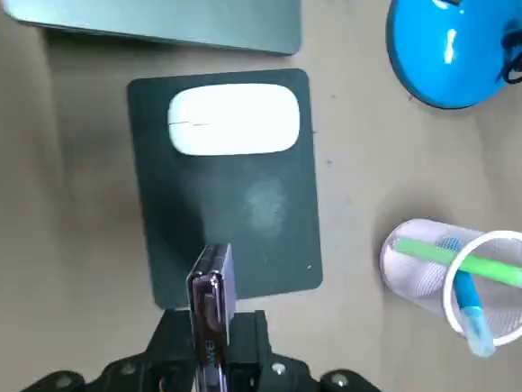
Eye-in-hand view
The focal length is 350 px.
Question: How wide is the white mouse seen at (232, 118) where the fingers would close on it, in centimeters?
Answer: I'd estimate 5.8 cm.

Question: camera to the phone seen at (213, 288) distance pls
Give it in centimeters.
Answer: About 12.0 cm.

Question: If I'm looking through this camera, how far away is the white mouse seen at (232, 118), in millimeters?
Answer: The camera is 289 mm from the white mouse seen at (232, 118).

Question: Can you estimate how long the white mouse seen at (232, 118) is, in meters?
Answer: Maybe 0.114 m.

